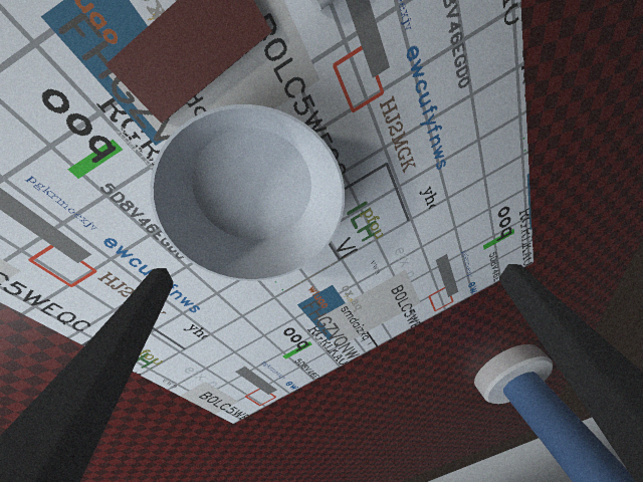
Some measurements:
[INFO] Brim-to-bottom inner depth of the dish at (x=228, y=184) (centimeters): 2.5
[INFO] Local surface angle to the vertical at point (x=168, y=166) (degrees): 22
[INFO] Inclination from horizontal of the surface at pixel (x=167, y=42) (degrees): 0
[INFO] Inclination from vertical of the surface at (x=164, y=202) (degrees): 20
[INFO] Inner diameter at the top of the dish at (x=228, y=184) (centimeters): 8.6
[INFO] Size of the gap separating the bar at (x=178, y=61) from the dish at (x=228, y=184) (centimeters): 1.5
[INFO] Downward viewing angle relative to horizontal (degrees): 57
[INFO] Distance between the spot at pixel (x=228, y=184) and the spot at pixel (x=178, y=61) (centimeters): 5.6
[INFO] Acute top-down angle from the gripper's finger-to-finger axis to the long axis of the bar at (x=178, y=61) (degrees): 34
